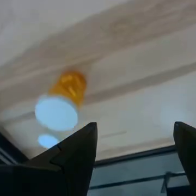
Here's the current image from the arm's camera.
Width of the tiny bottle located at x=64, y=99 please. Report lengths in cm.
About 3.8 centimetres

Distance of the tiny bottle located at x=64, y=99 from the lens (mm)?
About 177 millimetres

